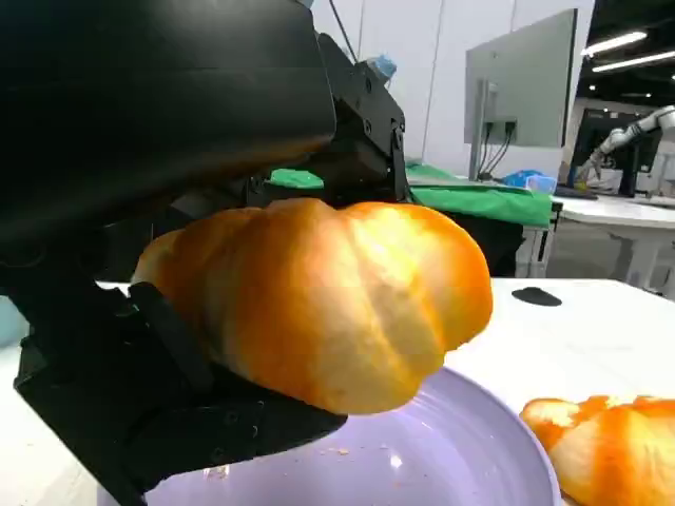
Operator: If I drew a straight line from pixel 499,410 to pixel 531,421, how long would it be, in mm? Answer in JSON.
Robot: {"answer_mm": 17}
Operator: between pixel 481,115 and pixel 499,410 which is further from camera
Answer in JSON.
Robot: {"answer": "pixel 481,115"}
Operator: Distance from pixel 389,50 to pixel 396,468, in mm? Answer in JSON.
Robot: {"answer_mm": 2090}
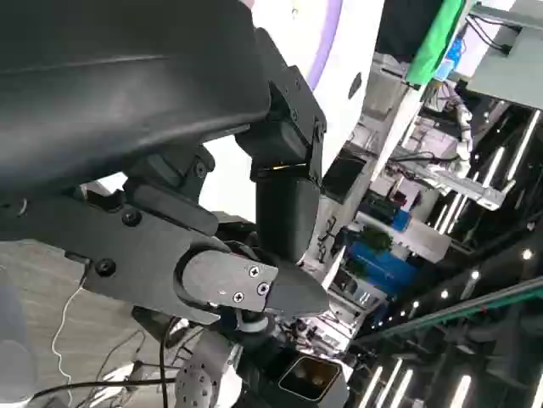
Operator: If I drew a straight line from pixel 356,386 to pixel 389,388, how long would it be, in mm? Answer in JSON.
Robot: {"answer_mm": 757}
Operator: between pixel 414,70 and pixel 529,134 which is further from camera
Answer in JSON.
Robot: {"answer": "pixel 529,134"}
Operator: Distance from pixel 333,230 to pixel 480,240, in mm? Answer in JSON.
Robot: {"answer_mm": 2585}
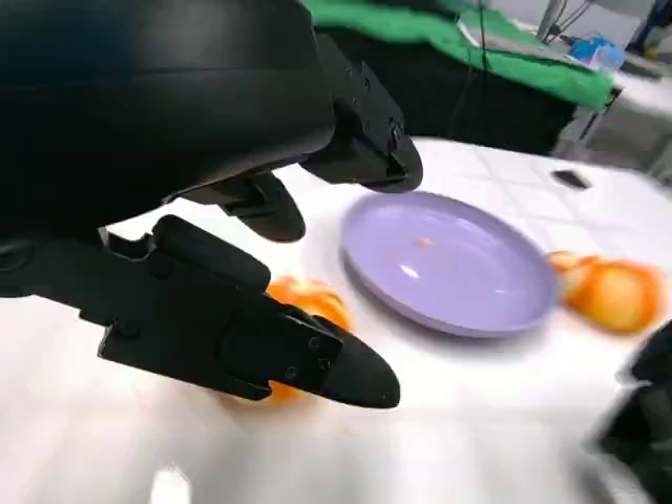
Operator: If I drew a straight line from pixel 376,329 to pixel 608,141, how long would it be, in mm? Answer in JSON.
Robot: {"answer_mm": 1063}
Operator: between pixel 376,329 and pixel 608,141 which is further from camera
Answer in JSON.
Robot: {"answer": "pixel 608,141"}
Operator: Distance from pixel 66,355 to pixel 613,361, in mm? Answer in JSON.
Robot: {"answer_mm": 397}
